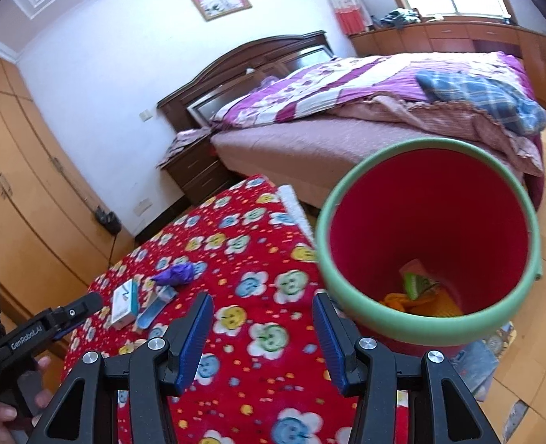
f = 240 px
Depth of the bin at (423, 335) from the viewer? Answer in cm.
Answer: Roughly 11.7 cm from the viewpoint.
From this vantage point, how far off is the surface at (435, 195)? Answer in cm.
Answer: It's roughly 26.8 cm from the lens.
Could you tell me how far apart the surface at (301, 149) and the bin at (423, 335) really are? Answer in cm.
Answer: Looks like 79.6 cm.
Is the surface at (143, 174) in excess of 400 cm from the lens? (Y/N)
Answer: N
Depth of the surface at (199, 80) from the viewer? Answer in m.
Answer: 1.794 m, roughly.
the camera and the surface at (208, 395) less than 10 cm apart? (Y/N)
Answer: N
